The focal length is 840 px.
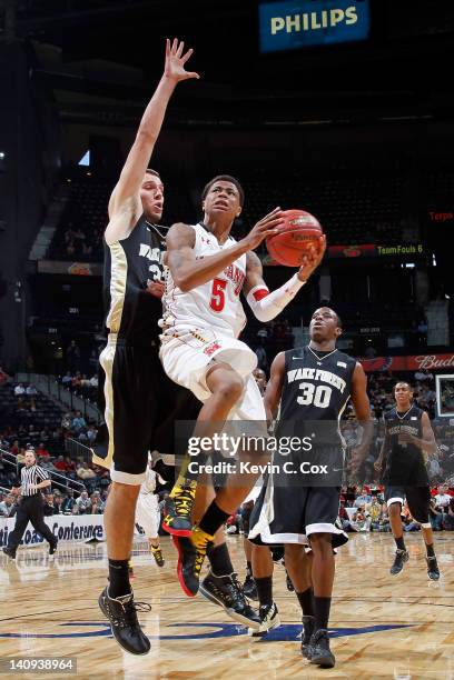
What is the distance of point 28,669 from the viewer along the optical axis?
4586 mm

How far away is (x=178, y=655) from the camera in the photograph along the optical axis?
5.34m

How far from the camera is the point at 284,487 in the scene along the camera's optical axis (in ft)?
18.5

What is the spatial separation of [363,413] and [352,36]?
23.9 m

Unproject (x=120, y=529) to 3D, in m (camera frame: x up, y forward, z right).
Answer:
(-1.02, 4.49, -0.57)

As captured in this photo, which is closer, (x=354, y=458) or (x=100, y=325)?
(x=354, y=458)

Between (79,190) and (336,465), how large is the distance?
2850 cm

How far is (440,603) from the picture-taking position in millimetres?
7691

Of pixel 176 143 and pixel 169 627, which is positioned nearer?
pixel 169 627

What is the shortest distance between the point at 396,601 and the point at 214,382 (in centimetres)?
468

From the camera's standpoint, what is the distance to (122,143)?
3388cm

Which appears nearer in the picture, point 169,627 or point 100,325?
point 169,627

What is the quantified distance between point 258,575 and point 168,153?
30161 millimetres

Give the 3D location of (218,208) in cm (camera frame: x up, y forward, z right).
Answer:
(74, 470, -5)

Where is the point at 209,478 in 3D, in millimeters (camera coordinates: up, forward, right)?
(-788, 4762, -98)

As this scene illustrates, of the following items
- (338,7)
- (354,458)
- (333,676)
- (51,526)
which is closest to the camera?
(333,676)

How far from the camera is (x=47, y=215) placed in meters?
31.2

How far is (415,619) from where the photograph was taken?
22.0 feet

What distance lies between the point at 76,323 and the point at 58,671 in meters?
26.3

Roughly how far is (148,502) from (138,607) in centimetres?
330

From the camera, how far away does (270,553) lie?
6.43 metres

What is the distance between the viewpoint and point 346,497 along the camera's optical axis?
19.9m

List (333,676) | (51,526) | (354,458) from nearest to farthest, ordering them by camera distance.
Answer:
(333,676), (354,458), (51,526)
